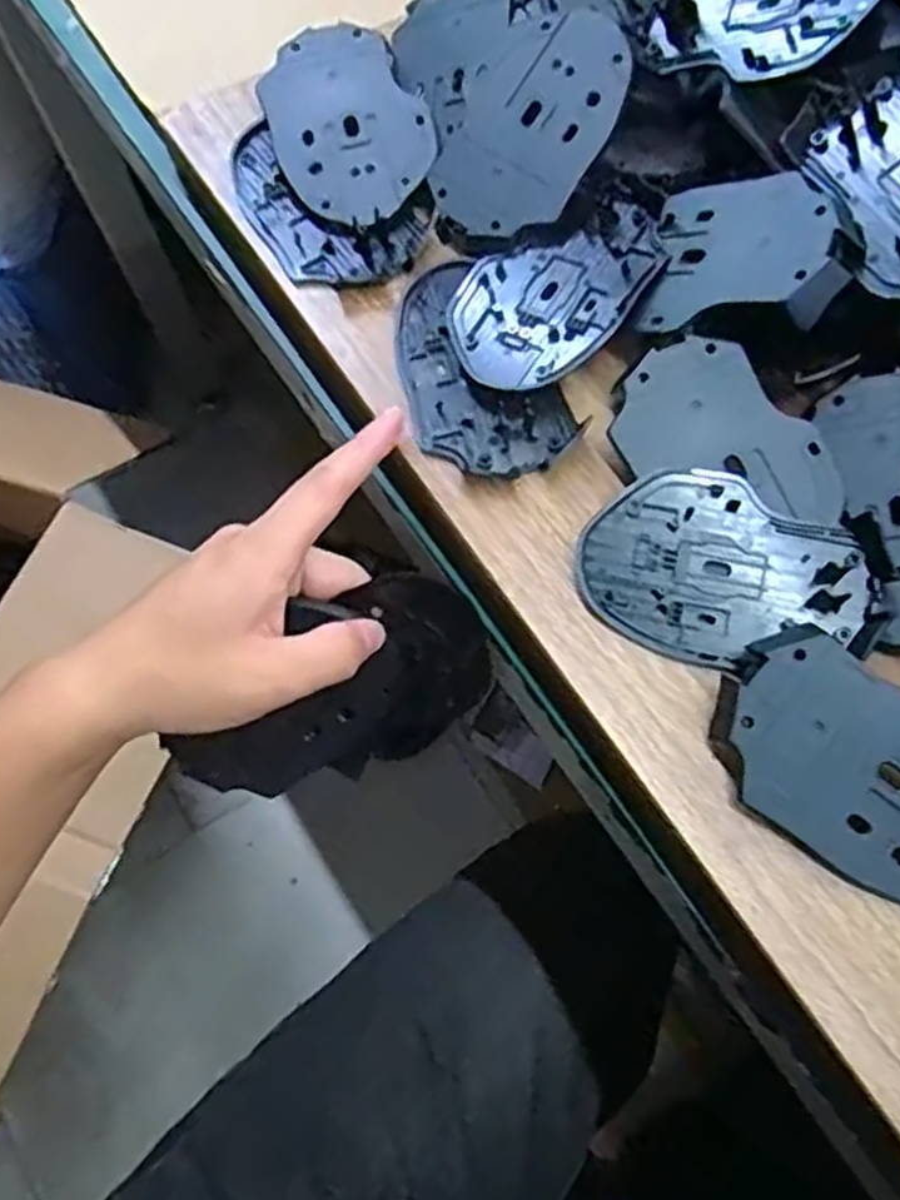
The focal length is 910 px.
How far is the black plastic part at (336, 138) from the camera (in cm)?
42.2
